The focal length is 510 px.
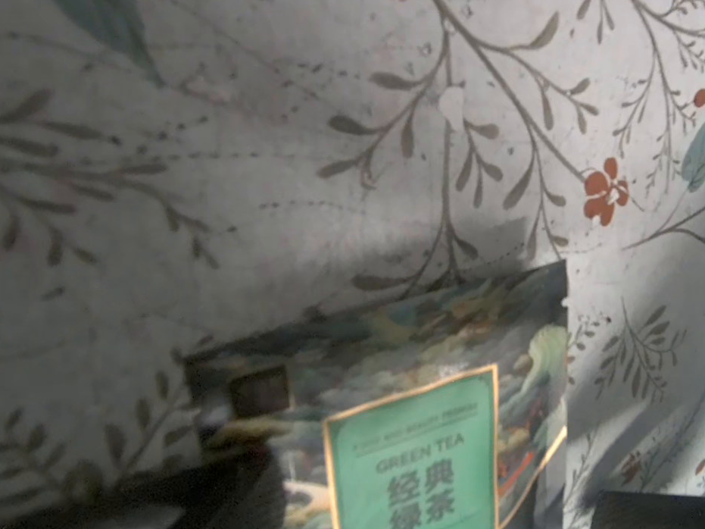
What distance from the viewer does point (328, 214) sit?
0.319 feet

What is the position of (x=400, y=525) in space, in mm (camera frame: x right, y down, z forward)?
(12, 54, 123)

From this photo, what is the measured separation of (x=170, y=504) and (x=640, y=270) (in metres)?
0.129

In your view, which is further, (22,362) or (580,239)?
(580,239)

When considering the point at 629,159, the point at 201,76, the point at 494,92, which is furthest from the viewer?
the point at 629,159

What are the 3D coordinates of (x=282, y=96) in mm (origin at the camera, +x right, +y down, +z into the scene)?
(-11, -26, 87)

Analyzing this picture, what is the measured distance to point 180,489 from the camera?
0.103 meters

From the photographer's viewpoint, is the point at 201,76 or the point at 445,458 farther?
the point at 445,458

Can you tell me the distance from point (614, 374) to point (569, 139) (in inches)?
3.09

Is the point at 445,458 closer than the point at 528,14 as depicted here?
No

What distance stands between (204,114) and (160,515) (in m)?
0.063

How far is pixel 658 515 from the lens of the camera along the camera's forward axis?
0.139m

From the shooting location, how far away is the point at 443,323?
11.1 centimetres

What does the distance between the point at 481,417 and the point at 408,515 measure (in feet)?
0.084

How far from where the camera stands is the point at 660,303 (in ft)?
0.504

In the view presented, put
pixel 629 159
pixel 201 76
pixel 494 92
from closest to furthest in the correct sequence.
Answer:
pixel 201 76 < pixel 494 92 < pixel 629 159

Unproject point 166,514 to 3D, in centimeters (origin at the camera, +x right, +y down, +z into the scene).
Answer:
(-2.9, 3.8, 10.2)

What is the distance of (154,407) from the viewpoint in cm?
9.6

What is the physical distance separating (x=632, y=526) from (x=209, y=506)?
0.377 ft

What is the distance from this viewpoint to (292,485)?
111 mm

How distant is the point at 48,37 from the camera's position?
0.244ft

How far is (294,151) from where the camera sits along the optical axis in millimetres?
91

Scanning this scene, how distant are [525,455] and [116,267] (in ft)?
0.332
